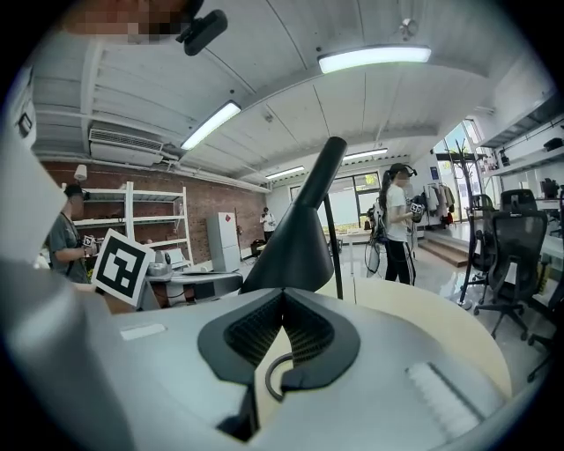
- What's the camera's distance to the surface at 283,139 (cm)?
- about 238.2 centimetres
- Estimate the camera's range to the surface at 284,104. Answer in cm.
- about 149.2 centimetres
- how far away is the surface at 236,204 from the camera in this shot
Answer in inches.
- about 151.6 inches
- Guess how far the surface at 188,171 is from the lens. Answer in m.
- about 2.316 metres
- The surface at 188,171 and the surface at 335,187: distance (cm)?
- about 427.5 centimetres
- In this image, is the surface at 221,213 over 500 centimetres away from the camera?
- no
